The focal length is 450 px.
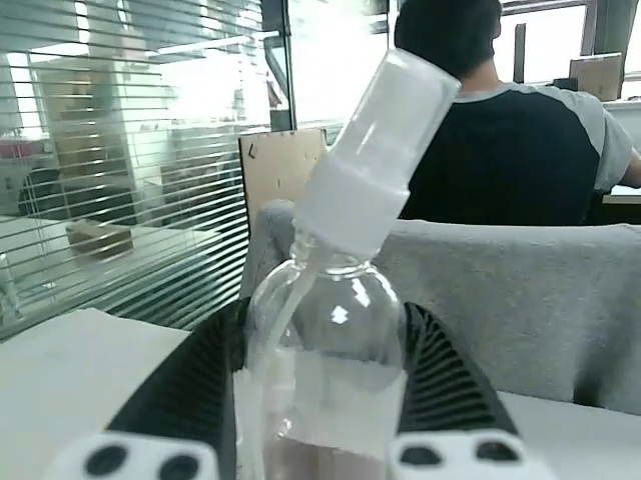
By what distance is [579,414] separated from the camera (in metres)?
0.437

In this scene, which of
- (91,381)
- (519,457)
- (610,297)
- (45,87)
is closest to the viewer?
(519,457)

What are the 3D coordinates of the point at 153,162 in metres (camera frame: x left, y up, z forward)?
(0.358, 0.162, 1.014)

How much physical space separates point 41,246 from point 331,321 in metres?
0.859

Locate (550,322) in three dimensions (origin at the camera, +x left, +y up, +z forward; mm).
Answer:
(-223, -83, 432)

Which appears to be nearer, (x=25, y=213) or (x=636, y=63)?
(x=25, y=213)

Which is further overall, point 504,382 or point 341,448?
point 504,382

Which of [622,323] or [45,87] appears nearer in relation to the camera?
[622,323]

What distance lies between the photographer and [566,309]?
42.5cm

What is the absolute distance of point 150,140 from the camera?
1007 millimetres

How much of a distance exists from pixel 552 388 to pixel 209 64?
3.396 ft

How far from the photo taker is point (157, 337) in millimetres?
678

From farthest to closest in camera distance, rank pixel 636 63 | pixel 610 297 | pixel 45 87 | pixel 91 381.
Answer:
1. pixel 636 63
2. pixel 45 87
3. pixel 91 381
4. pixel 610 297

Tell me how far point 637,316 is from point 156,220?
0.904 metres

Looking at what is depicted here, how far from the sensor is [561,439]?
0.412m

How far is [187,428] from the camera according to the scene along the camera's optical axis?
0.273 feet

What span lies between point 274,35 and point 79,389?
44.14 inches

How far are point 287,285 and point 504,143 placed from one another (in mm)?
681

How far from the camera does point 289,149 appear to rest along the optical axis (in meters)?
1.066

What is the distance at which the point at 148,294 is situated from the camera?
3.276 feet

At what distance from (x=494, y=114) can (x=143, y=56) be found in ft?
2.406

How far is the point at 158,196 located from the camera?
1028 mm

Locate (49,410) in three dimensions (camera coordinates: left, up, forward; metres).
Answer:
(0.312, -0.207, 0.536)
